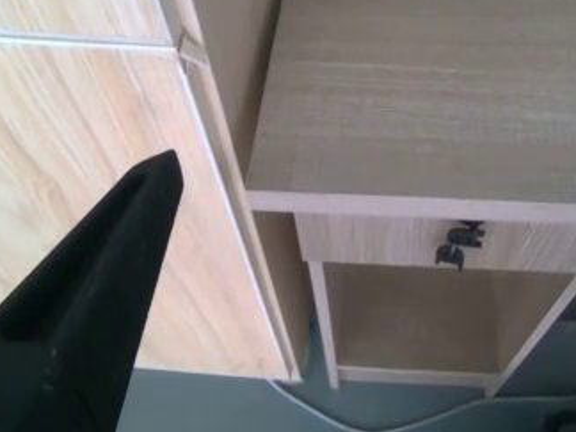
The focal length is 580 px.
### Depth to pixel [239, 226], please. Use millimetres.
553

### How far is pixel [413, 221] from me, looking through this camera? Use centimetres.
47.8

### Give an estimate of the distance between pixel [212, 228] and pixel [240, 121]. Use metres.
0.120

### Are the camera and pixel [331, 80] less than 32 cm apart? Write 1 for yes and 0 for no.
0

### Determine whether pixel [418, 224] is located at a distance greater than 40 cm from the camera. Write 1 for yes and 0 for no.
1

